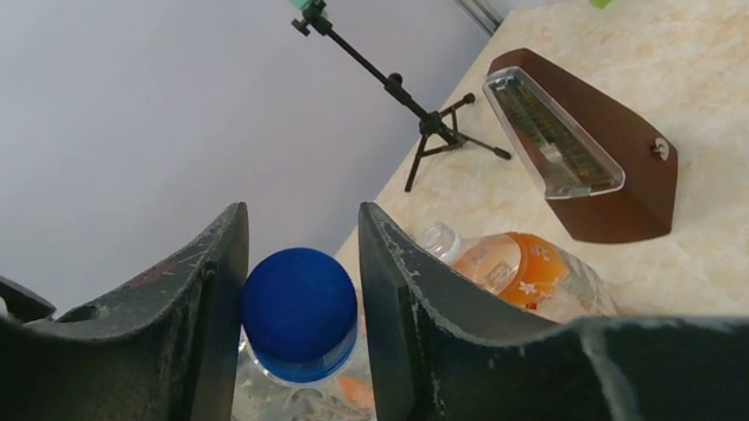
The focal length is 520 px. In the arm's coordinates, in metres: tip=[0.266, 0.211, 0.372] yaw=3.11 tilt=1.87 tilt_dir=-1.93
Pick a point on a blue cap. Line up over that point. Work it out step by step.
Blue cap: pixel (298, 350)
Going straight down, the gripper lands: below the picture
Offset right in the picture ≈ -0.010 m
Offset up in the picture ≈ -0.040 m, after correcting for the viewing angle (in raw pixels, the point is above the landing spot)
Picture right, in the arm's axes = (cos(yaw), sin(yaw)) = (cos(3.11), sin(3.11)) = (-1.000, 0.032)
Picture up, in the arm's axes = (-sin(yaw), cos(yaw)) = (-0.032, -1.000)
Move = offset right * picture right + offset up * picture up = -0.010 * (-1.000, 0.032) + (-0.040) * (-0.032, -1.000) = (0.011, 0.040) m
Target = tip + move = (0.266, 0.211) + (0.011, 0.040) = (0.277, 0.251) m
Distance to move = sqrt(0.011^2 + 0.040^2) = 0.041 m
Lined up before moving (within 0.02 m)? 0.041 >= 0.02, so no
